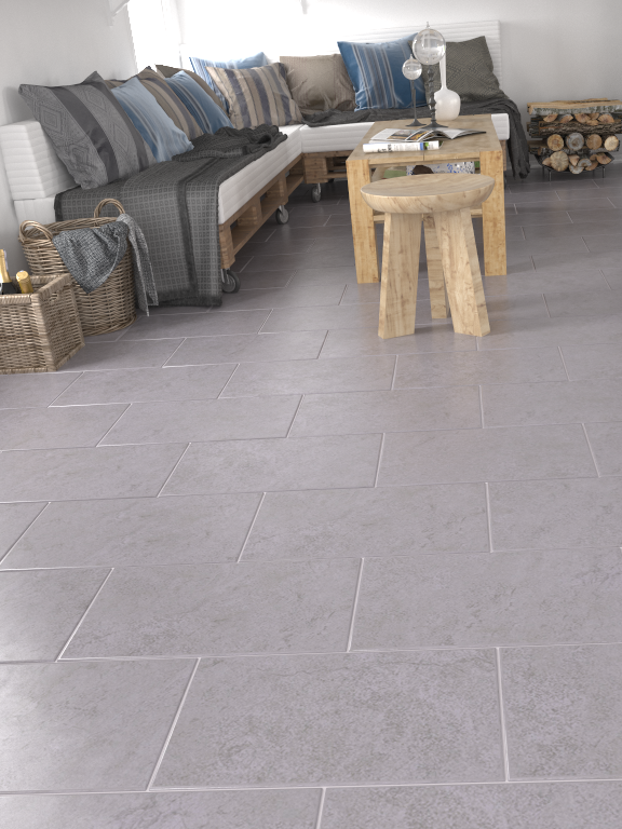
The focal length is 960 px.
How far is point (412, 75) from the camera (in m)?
4.57
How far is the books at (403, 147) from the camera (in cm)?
388.4
